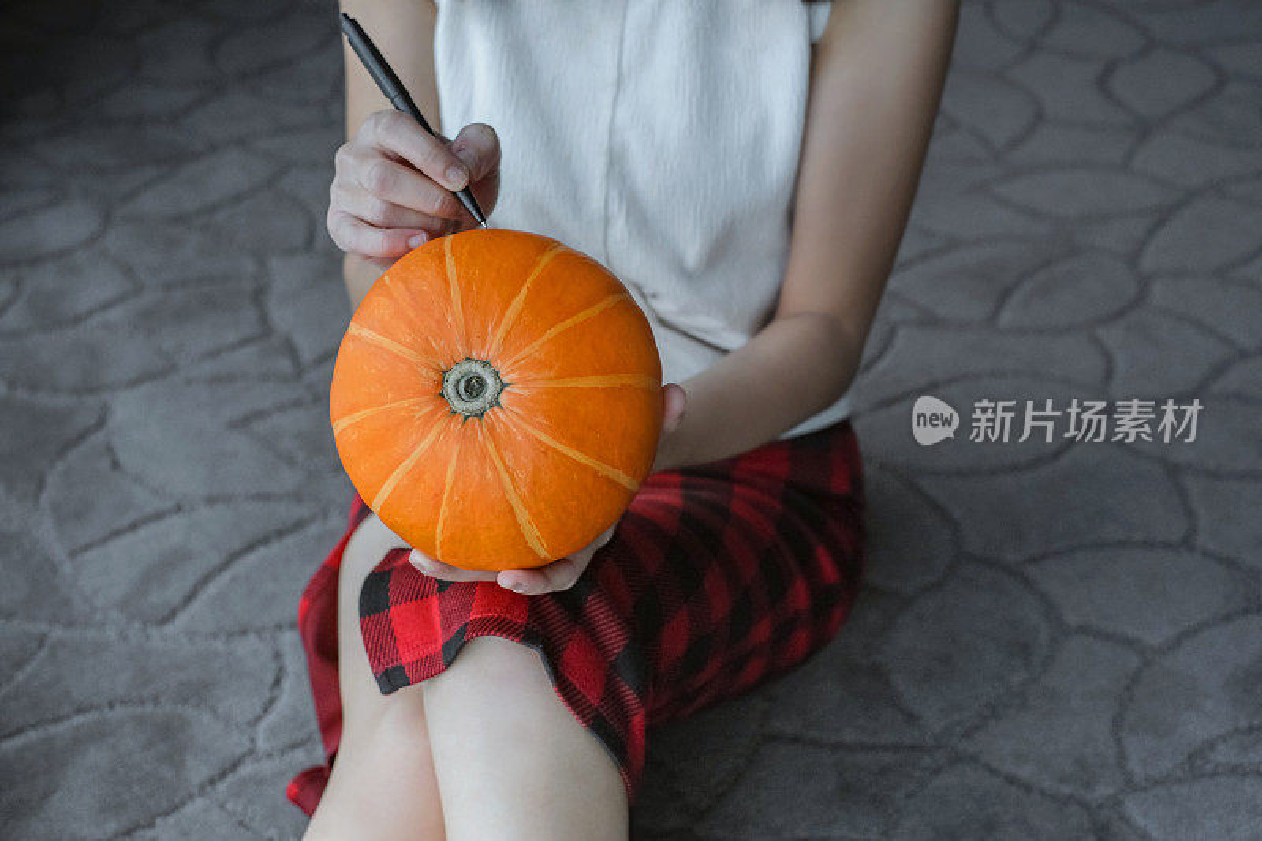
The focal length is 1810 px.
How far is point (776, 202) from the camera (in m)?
1.29
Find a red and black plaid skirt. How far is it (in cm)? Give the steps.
Position in the image: (633, 601)
Endpoints: (311, 687), (860, 535)
Size in pixels = sqrt((860 - 311)^2 + (687 - 535)^2) = 570 px
Physical size: about 38.1 cm
Depth = focal length * physical size / size in pixels = 1810 * 38.1 / 570 = 121.0 cm
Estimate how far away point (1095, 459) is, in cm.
169.2
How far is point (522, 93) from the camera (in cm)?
127.0
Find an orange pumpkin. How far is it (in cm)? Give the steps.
Position in the image: (497, 399)
Endpoints: (497, 232), (497, 567)
Size in pixels = 567 - 232 = 335 px
Physical size: about 18.0 cm
Depth = focal length * physical size / size in pixels = 1810 * 18.0 / 335 = 97.3 cm
